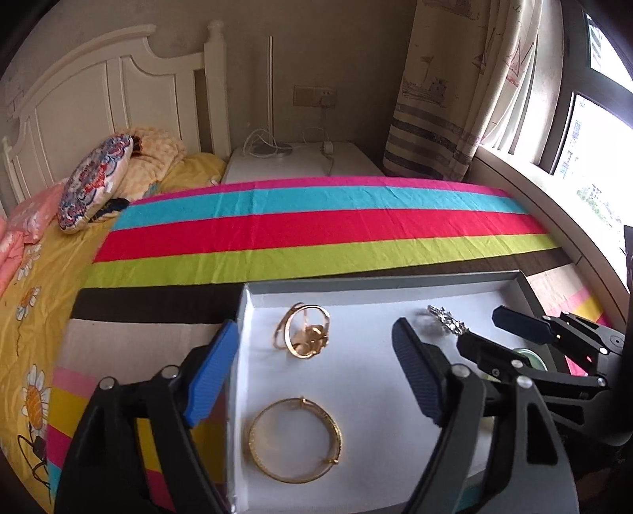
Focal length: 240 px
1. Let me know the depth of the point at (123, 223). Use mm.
284
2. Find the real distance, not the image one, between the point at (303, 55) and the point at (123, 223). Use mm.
855
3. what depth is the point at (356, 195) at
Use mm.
350
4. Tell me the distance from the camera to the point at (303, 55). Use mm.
677
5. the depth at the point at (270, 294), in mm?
191
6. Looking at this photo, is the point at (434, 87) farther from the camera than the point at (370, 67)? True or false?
False
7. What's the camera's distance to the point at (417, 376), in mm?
83
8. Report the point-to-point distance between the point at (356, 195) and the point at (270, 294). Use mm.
223
